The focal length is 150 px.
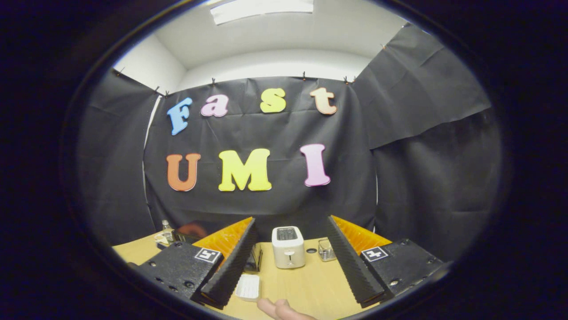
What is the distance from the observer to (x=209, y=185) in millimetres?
839

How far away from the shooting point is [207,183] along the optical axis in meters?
0.839

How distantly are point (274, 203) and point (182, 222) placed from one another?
2.370 ft

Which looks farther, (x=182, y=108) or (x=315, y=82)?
(x=315, y=82)

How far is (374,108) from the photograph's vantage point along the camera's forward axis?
31.28 inches

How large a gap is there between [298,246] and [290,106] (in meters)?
0.988

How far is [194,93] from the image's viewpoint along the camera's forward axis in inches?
35.32

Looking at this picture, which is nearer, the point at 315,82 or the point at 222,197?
the point at 222,197

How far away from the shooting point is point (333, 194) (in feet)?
2.847

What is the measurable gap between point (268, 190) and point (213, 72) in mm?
1429

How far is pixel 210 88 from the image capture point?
949 millimetres

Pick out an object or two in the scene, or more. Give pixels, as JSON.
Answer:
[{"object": "table", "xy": [310, 284]}]

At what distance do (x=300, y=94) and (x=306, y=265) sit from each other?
124.3 cm

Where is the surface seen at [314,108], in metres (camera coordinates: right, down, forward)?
(0.215, -0.467, 0.982)

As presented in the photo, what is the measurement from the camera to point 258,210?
2.709ft

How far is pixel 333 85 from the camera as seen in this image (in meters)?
1.046

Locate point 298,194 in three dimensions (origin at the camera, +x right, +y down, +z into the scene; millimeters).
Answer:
(78, 217, 845)
